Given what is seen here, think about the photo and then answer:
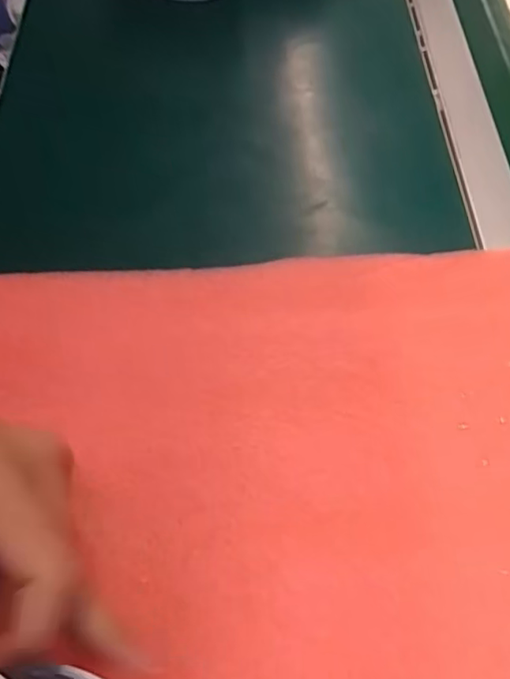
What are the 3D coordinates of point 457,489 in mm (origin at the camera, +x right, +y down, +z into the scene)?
(108, 80, 281)

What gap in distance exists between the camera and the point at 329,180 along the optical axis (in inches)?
17.26

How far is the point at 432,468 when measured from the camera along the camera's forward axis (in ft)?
0.952

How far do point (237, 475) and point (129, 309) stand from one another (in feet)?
0.440

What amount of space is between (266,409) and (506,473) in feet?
0.454

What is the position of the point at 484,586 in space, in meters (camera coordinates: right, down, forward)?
(0.112, 0.121, 0.249)

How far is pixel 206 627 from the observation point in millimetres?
255

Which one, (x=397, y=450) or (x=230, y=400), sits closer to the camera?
(x=397, y=450)

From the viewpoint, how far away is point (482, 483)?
0.925ft

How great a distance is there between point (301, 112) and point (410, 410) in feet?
0.963

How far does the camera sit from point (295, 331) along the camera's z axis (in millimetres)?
356

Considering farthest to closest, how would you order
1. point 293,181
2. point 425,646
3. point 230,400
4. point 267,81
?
point 267,81
point 293,181
point 230,400
point 425,646

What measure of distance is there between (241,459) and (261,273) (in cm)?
12.9

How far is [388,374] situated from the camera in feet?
1.071

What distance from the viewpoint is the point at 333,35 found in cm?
55.4

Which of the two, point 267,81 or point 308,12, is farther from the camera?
point 308,12

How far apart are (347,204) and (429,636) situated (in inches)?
11.71

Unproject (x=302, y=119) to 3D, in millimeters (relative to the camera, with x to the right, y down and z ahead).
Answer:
(43, -173, 490)

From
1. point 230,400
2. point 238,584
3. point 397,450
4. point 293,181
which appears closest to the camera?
point 238,584

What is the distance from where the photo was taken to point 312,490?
11.40 inches

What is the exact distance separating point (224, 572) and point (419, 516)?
10.2cm

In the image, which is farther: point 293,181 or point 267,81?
point 267,81

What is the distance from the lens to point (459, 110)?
2.492 ft
